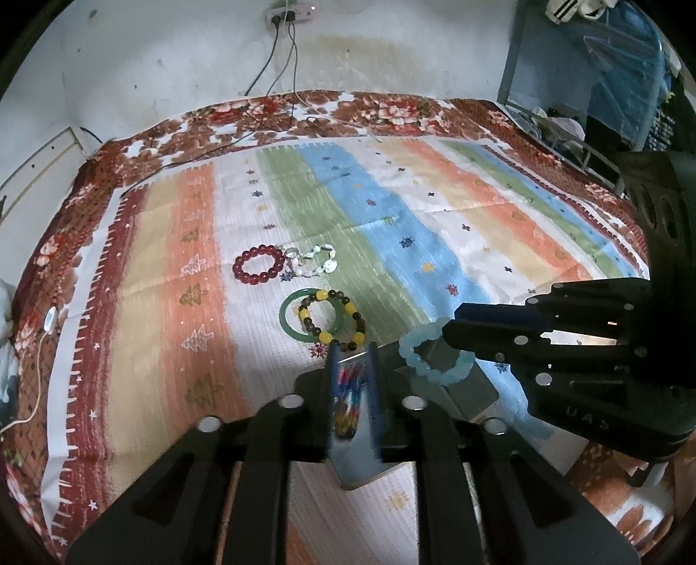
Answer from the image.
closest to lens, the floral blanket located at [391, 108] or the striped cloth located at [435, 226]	striped cloth
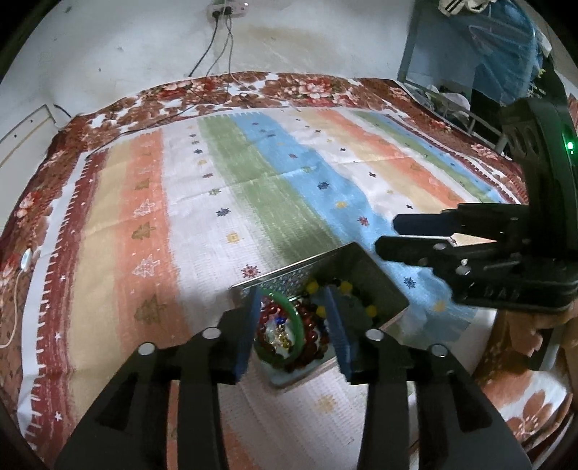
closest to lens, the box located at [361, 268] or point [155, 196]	box located at [361, 268]
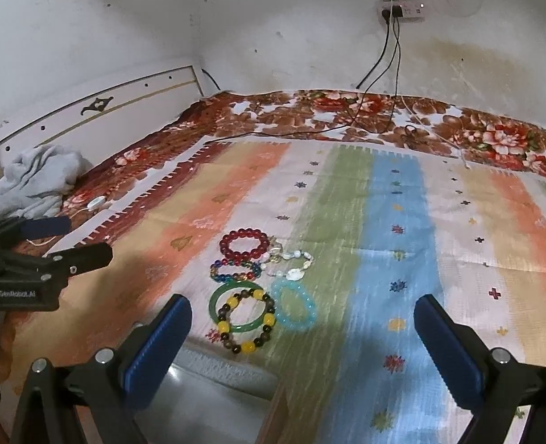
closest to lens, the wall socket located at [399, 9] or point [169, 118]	wall socket located at [399, 9]
